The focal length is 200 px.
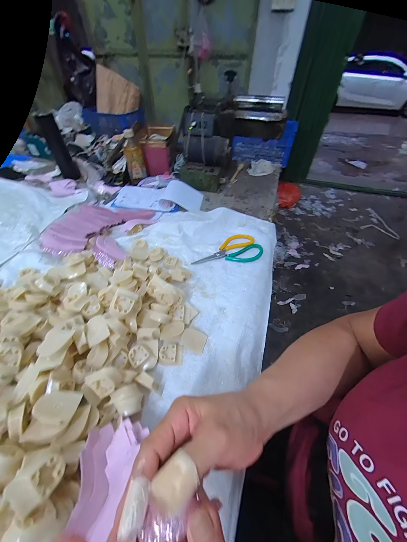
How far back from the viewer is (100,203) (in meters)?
0.67

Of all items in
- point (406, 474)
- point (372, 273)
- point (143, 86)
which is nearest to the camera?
point (406, 474)

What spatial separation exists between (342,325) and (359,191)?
8.823 feet

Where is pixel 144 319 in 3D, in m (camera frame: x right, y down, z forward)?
(-0.109, 0.090, 0.372)

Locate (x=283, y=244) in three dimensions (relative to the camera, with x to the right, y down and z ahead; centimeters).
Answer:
(64.7, -21.7, 162.5)

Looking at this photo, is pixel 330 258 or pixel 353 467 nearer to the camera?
pixel 353 467

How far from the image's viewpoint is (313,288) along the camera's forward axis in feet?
4.39

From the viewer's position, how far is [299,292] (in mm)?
1317

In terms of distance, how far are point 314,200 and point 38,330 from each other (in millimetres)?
2440

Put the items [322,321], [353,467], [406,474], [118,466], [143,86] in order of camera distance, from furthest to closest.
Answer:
[143,86]
[322,321]
[118,466]
[353,467]
[406,474]

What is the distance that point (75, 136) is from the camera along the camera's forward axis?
0.90m

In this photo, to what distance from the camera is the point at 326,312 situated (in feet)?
4.00

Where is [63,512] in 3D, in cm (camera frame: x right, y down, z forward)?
(-14.5, 25.1, 20.9)

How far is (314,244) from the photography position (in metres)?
1.64

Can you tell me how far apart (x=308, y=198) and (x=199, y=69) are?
1.55 m

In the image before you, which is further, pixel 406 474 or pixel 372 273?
pixel 372 273

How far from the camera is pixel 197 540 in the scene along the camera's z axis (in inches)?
4.98

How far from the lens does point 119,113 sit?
204.7 cm

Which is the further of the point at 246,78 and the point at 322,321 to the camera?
the point at 246,78

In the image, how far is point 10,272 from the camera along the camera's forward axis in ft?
1.58

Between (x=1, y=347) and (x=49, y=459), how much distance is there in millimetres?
181

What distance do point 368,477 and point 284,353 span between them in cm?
11.2

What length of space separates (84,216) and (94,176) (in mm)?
369
